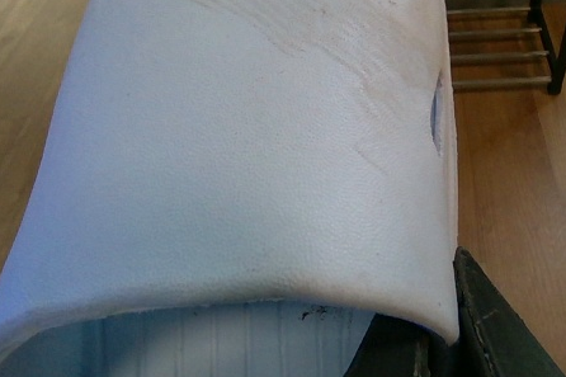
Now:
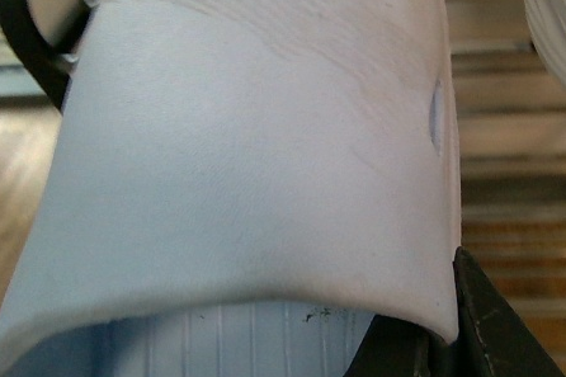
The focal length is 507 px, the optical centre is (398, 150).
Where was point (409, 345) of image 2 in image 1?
on the gripper
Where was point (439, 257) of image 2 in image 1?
on the gripper
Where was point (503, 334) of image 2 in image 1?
on the gripper
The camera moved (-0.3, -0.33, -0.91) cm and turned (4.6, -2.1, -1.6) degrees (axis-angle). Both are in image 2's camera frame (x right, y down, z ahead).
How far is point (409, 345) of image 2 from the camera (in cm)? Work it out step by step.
In image 1: it moves with the camera, so can't triangulate
Estimated depth ≈ 6.8 cm
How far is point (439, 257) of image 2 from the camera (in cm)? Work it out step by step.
In image 1: it moves with the camera, so can't triangulate
Estimated depth ≈ 8.1 cm
